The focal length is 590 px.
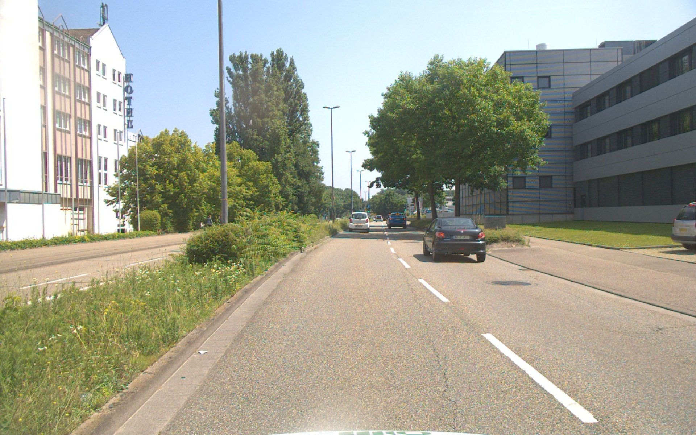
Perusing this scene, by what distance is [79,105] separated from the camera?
171 ft

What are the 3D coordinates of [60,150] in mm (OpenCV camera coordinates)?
(-24452, -5004, 48775)

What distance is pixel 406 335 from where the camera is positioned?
747 cm

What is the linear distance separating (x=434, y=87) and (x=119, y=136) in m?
37.7

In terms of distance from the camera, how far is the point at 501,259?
19.9 metres

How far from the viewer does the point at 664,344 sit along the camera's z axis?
699 centimetres

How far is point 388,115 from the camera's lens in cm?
3710

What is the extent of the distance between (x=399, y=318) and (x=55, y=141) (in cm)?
4731

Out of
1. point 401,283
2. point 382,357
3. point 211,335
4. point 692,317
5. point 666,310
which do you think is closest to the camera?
point 382,357

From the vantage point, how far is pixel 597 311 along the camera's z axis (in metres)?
9.25

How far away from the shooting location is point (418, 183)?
165 feet

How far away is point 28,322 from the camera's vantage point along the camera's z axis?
6.34 meters

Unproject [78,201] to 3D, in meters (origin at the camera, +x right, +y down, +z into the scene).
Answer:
(-24.70, -1.08, 52.45)

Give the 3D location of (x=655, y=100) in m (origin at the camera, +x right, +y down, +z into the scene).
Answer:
(19.34, -6.91, 37.46)

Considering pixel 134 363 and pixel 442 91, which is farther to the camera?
pixel 442 91

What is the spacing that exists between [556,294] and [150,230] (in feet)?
131

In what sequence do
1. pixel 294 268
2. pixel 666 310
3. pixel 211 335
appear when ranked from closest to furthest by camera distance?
pixel 211 335
pixel 666 310
pixel 294 268

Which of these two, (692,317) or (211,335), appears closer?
(211,335)

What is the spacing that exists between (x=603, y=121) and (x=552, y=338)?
1712 inches

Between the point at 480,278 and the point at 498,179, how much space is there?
38.9 meters

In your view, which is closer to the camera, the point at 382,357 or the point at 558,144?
the point at 382,357

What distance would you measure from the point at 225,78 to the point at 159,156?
125ft

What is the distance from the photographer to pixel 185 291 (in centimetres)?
900
